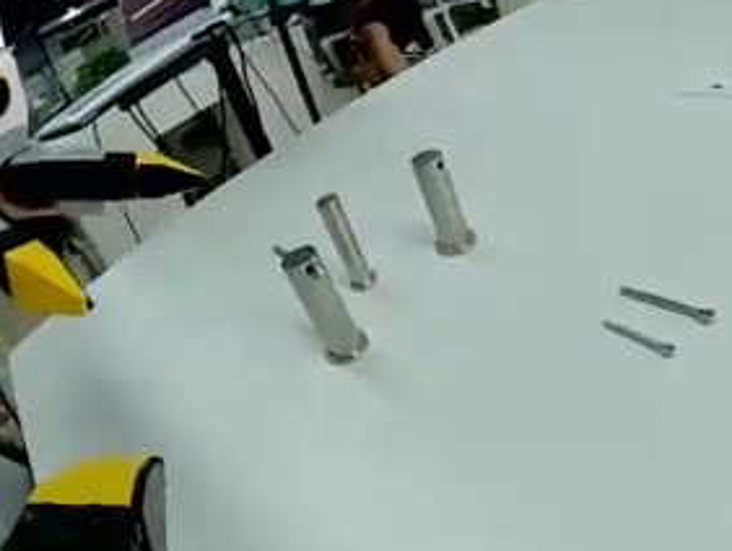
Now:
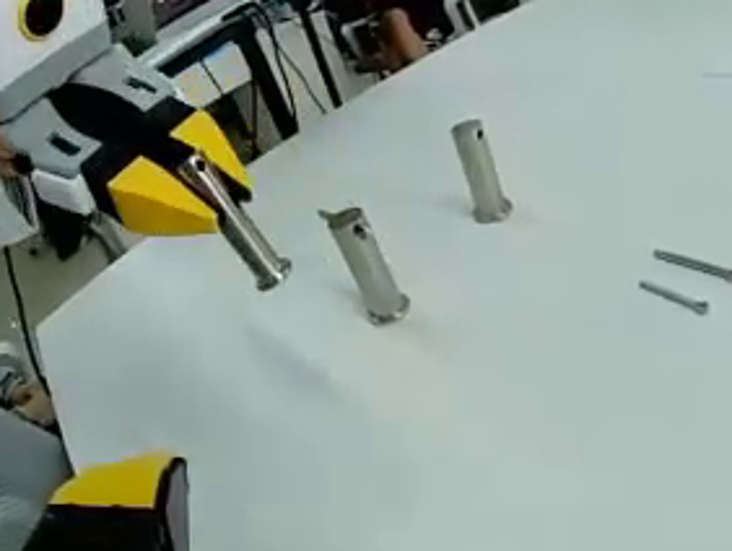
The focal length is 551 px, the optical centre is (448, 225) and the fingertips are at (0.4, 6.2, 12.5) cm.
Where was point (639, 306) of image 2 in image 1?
[604, 348]
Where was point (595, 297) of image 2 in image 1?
[560, 335]
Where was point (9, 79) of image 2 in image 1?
out of view
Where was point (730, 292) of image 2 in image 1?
[698, 333]
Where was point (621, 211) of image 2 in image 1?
[588, 243]
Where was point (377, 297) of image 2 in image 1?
[334, 337]
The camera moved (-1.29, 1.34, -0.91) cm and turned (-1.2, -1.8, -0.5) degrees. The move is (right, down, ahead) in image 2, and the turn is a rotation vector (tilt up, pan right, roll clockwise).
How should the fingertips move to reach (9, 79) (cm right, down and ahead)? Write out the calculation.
Same point in image 1: out of view, so can't triangulate
Estimated depth ≈ 18.4 cm
Right of the camera ≈ -19.9 cm
Down from the camera ≈ -6.6 cm
Offset = (right, down, depth) - fingertips = (-19.9, -6.6, 18.4) - (0.4, 6.2, 12.5) = (-20.3, -12.8, 5.9) cm
Between the fingers? no
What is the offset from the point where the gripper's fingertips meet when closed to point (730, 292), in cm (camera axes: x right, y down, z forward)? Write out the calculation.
Same point in image 1: (698, 333)
Lens distortion: too large to triangulate
Estimated depth ≈ 23.8 cm
Right of the camera ≈ 13.5 cm
Down from the camera ≈ 3.2 cm
Offset = (right, down, depth) - fingertips = (13.5, 3.2, 23.8) - (0.4, 6.2, 12.5) = (13.1, -3.0, 11.3) cm
Between the fingers? no
